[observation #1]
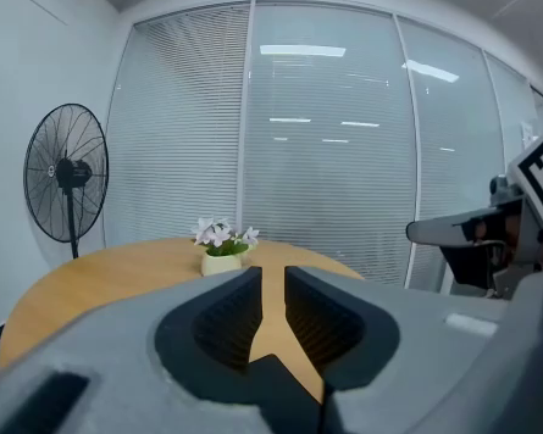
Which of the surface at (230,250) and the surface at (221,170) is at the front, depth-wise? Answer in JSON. {"estimate": "surface at (230,250)"}
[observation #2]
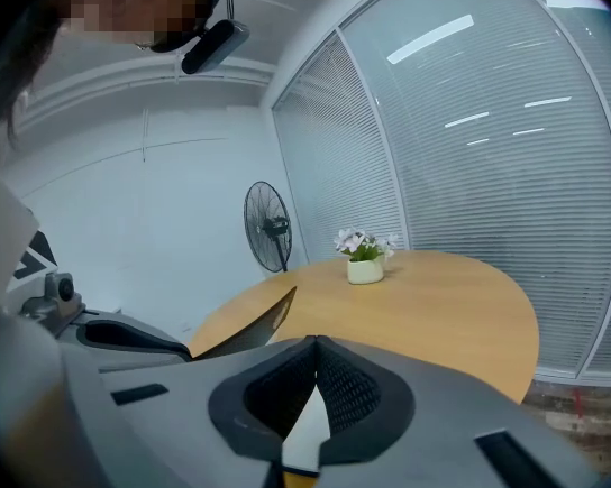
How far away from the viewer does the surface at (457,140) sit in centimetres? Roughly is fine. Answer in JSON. {"estimate_cm": 53}
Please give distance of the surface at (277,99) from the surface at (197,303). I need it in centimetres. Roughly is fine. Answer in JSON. {"estimate_cm": 221}
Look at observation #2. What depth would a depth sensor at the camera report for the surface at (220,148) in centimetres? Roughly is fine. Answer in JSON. {"estimate_cm": 159}
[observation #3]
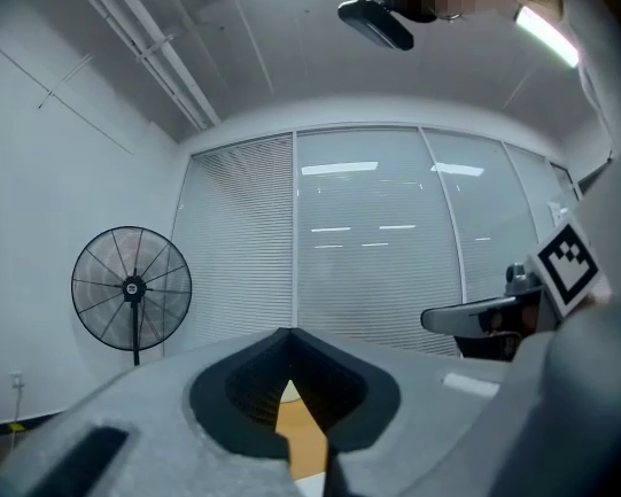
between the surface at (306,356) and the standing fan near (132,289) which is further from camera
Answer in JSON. {"estimate": "standing fan near (132,289)"}
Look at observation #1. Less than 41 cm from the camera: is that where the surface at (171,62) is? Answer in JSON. {"estimate": false}
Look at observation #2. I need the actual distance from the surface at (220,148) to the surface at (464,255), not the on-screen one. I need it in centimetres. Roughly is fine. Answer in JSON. {"estimate_cm": 220}
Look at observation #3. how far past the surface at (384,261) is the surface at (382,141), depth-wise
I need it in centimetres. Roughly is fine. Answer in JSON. {"estimate_cm": 20}
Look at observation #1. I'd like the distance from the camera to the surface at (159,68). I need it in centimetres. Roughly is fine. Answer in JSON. {"estimate_cm": 90}
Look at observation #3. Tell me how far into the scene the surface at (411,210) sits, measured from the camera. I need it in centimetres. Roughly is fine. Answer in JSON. {"estimate_cm": 110}
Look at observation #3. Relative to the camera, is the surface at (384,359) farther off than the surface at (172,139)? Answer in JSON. {"estimate": false}
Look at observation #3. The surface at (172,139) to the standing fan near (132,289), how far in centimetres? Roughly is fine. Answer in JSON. {"estimate_cm": 165}
